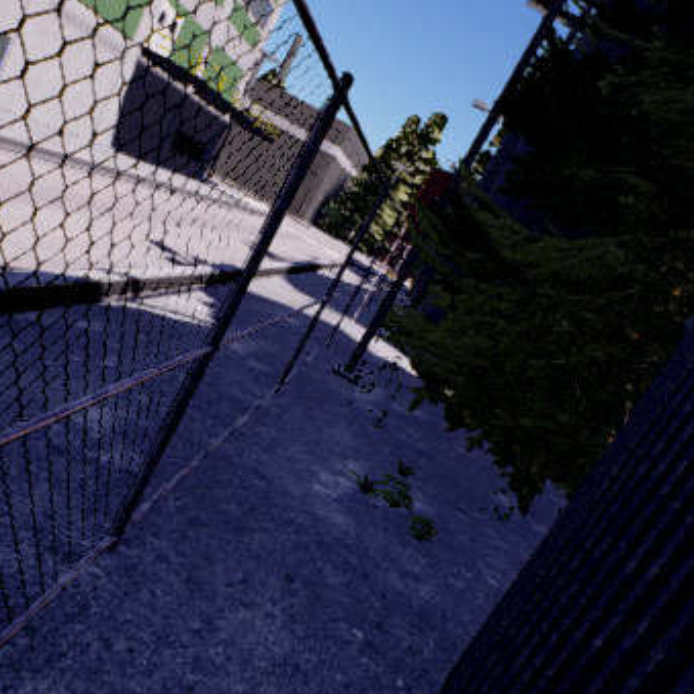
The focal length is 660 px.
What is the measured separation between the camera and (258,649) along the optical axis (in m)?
3.93

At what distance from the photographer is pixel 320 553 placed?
5471mm

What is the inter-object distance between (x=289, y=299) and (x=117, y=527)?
15083 millimetres

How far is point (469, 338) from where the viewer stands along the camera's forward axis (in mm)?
10467

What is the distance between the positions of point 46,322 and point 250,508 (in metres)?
3.85

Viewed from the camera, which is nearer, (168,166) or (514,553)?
(514,553)

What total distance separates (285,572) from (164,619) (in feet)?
4.40

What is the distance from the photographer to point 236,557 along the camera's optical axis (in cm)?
472

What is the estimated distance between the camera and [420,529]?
6840 millimetres

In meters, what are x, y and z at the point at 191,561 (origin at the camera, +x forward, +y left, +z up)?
(4.37, 1.08, -1.48)

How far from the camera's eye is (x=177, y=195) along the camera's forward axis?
96.5ft

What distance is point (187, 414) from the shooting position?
6671 mm

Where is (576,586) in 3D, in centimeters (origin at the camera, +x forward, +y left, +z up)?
(270, -89, -96)

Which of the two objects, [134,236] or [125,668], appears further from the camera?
[134,236]

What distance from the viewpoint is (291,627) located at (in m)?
4.32

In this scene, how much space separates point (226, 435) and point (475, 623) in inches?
112

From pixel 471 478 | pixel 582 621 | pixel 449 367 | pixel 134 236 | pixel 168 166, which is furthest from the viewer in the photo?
pixel 168 166

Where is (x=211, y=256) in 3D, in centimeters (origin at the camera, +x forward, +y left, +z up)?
(1803, 385, 249)

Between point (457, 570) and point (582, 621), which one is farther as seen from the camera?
point (457, 570)

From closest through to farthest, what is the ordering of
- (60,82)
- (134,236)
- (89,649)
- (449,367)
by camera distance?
(89,649) → (449,367) → (134,236) → (60,82)

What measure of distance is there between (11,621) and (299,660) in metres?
1.84

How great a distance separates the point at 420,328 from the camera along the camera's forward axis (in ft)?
41.7

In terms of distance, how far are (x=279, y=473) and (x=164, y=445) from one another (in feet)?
9.08
